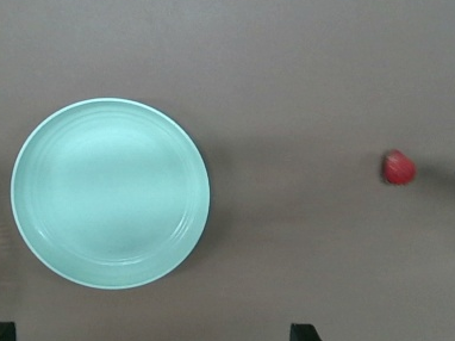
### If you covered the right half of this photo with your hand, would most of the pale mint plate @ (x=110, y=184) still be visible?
yes

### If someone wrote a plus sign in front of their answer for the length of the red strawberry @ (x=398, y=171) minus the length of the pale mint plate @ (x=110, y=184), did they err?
yes

